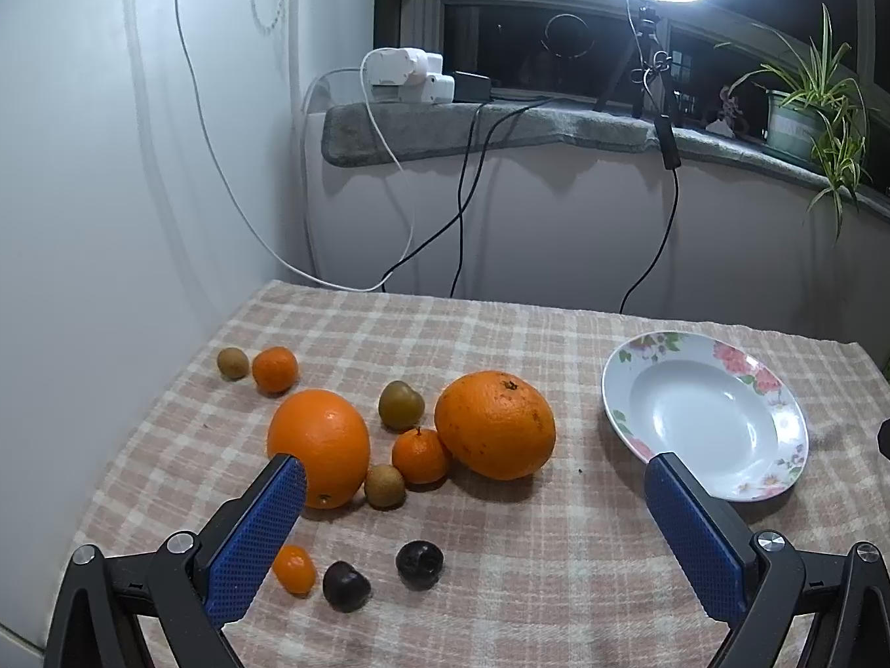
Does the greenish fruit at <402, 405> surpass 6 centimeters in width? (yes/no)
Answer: no
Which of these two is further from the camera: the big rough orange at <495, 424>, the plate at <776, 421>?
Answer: the plate
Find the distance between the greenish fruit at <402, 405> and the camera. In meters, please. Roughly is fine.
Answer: 0.27 meters
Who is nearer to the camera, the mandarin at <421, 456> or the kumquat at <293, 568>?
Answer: the kumquat
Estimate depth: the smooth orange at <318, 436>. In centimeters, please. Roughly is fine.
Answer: 20 centimeters
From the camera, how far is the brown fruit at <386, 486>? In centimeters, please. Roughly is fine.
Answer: 22 centimeters
